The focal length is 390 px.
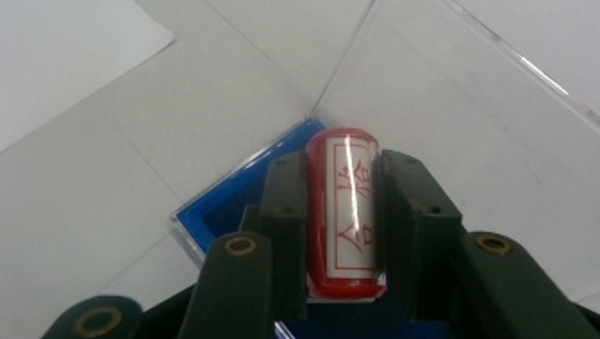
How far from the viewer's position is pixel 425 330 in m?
0.164

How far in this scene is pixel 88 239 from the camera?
7.30 inches

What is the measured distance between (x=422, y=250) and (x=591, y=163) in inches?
8.06

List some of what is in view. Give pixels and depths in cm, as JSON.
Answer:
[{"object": "blue case", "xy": [225, 216], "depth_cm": 17.7}, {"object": "red cylindrical stamp", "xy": [345, 216], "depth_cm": 8.8}]

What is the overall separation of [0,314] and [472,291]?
196mm

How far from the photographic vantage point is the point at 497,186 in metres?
0.208

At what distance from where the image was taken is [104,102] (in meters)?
0.213

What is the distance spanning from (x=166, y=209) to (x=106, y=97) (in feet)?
0.248

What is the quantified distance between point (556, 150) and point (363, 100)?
11.4 centimetres

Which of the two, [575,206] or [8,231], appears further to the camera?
[575,206]

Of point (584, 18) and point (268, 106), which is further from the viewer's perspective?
point (584, 18)

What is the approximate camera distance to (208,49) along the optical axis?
23.1 centimetres

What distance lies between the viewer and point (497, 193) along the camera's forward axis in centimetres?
20.6

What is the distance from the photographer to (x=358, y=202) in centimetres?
8.9

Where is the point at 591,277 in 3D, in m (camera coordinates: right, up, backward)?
(0.148, -0.055, -0.193)

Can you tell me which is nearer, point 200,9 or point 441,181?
point 441,181

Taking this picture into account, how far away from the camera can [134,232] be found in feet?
0.616

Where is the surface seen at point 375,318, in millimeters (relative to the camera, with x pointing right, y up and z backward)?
(32, -63, -165)
